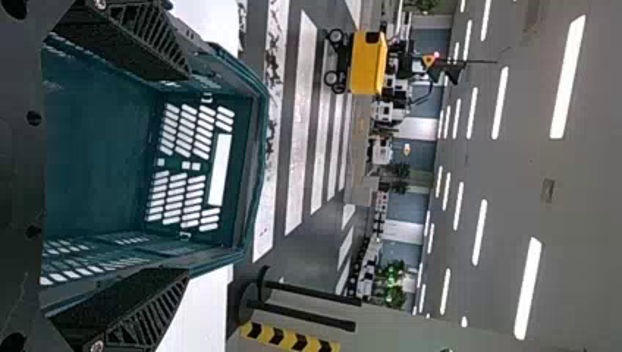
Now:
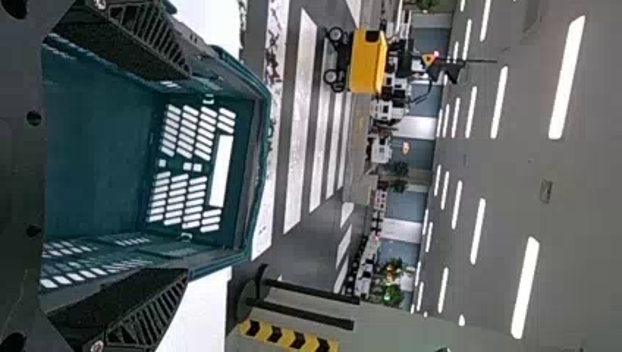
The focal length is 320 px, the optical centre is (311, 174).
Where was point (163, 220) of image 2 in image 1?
[162, 219]
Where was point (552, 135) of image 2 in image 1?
[553, 135]
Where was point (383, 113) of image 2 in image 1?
[384, 115]
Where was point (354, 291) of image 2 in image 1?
[356, 292]
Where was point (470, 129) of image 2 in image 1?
[471, 130]
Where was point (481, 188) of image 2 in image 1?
[483, 189]
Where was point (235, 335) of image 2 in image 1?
[236, 337]
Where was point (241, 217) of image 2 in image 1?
[239, 216]
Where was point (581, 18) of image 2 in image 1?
[581, 18]
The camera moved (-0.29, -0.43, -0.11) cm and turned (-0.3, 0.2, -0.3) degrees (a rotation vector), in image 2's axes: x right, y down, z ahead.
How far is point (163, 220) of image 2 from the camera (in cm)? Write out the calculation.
Match in image 1: (162, 219)
Lens distortion: small
Corrected for the turn = (162, 219) rotated by (0.3, -0.2, 0.3) degrees = (161, 217)
Parallax in y = 217 − 220 = -3 px, too small to triangulate
Depth ≈ 40.0 cm
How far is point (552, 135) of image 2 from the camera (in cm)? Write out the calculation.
Match in image 1: (553, 135)
Lens distortion: small
Corrected for the turn = (553, 135) rotated by (0.3, -0.2, 0.3) degrees = (552, 135)
Parallax in x = 552 − 552 = 0 px, too small to triangulate
Depth ≈ 349.8 cm
